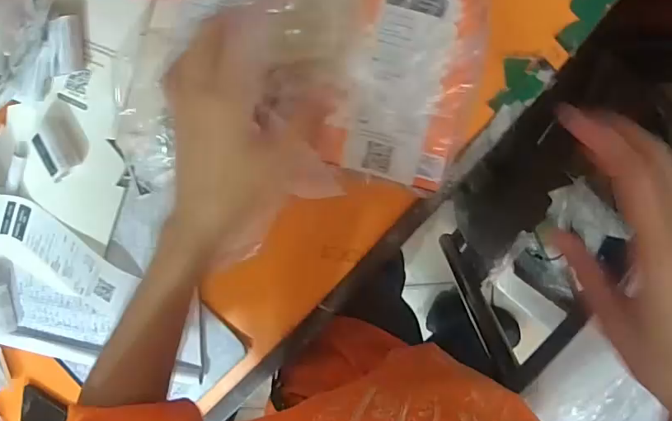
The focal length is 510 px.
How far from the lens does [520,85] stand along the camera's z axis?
1.377 ft

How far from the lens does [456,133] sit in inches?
14.57

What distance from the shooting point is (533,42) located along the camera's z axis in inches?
15.87

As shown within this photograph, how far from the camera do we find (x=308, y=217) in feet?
1.50

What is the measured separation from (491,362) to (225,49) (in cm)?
52.3

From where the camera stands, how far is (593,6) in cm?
39.5

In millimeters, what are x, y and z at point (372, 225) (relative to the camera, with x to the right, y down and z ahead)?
(33, 14, 458)

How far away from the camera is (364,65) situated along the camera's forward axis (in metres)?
0.35

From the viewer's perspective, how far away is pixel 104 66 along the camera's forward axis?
1.434ft

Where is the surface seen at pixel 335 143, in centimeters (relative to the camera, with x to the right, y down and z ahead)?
(0.0, -4.8, 36.4)

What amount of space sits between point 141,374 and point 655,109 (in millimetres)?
970

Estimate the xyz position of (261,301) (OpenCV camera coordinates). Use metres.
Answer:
(-0.073, 0.089, 0.492)

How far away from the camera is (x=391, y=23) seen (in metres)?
0.35

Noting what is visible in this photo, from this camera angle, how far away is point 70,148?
45.7cm
